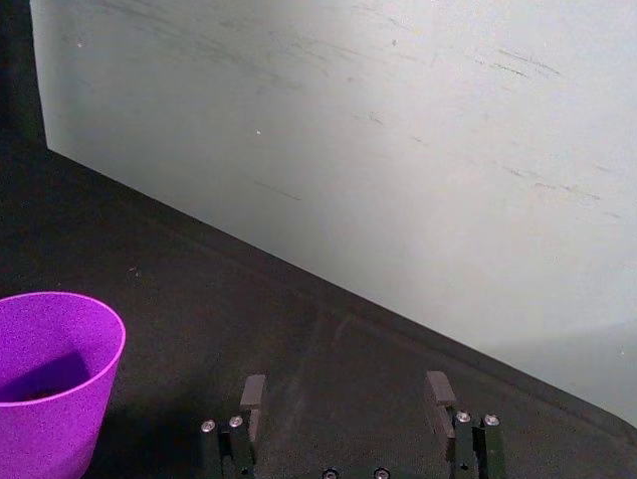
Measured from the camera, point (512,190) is 61.7 cm away.
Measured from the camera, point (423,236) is 69.1 cm away.
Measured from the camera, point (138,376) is 27.4 cm away.
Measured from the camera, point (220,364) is 29.9 cm away.
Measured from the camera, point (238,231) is 80.6 cm away.
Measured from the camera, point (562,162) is 58.1 cm away.
